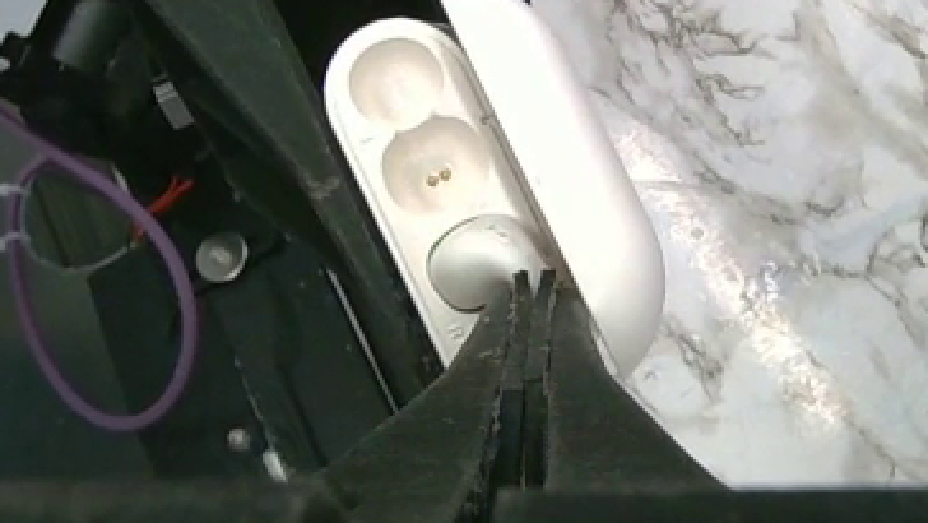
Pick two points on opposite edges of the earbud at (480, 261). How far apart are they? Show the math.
Physical span: about 1.7 cm
Endpoints: (436, 287), (531, 232)
Span in pixels = sqrt((531 - 436)^2 + (287 - 232)^2) = 110 px
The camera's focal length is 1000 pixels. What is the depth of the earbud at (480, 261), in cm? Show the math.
Depth = focal length * physical span / span in pixels = 1000 * 1.7 / 110 = 15.5 cm
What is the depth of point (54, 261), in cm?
57.8
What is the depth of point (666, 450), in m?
0.086
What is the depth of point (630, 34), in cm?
56.7
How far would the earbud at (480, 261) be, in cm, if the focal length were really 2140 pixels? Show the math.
Depth = focal length * physical span / span in pixels = 2140 * 1.7 / 110 = 33.1 cm
